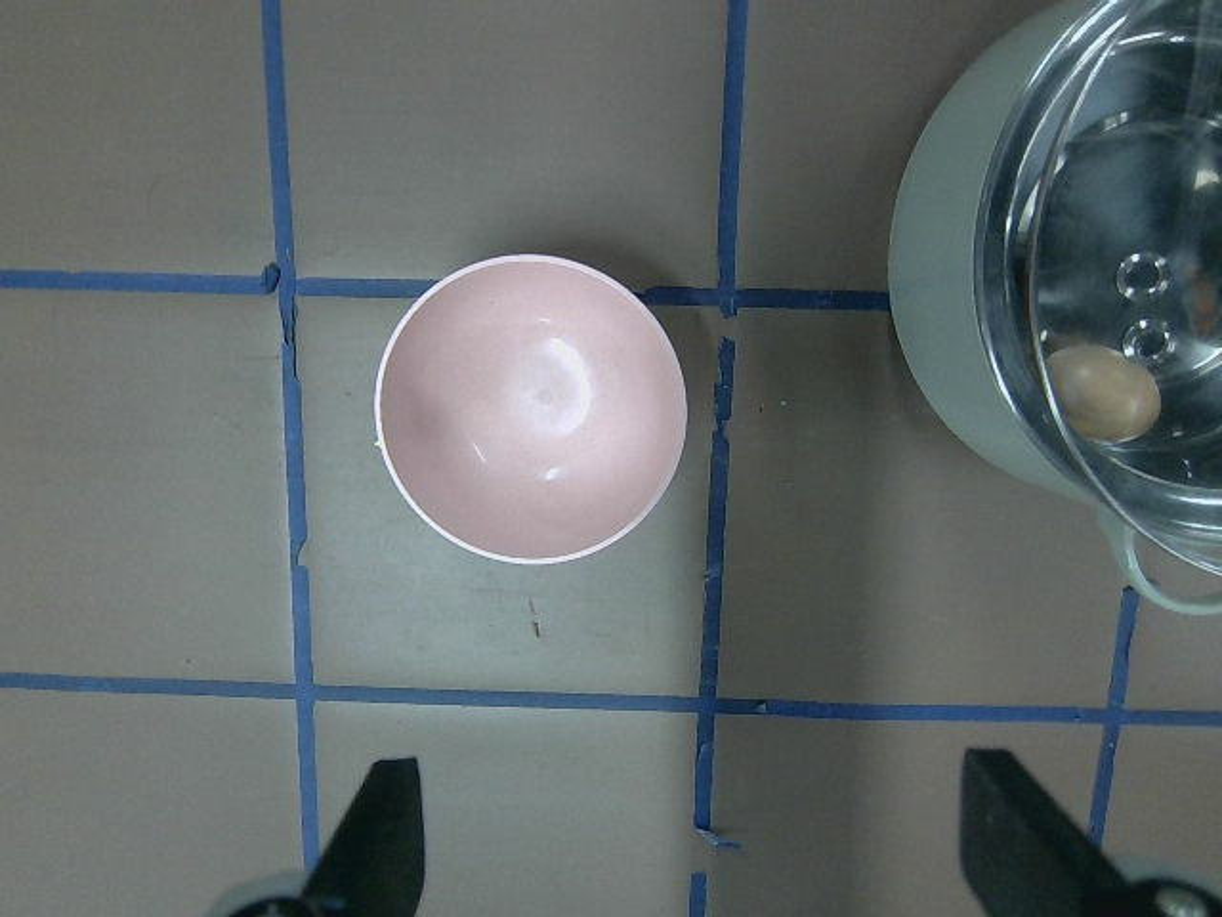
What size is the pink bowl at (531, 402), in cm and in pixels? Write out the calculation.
True span ≈ 14.9 cm
Edges: (377, 409), (686, 409)
Span in pixels = 686 - 377 = 309 px
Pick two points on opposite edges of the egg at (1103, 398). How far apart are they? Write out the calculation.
True span ≈ 4.7 cm
Edges: (1103, 346), (1103, 440)
Span in pixels = 440 - 346 = 94 px
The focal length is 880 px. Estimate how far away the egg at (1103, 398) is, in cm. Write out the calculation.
Depth = focal length × true span / span in pixels = 880 × 4.7 / 94 = 44.0 cm
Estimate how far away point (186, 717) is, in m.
0.533
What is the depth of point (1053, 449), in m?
0.359
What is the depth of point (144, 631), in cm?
52.2
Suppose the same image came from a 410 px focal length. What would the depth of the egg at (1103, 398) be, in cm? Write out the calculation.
Depth = focal length × true span / span in pixels = 410 × 4.7 / 94 = 20.5 cm
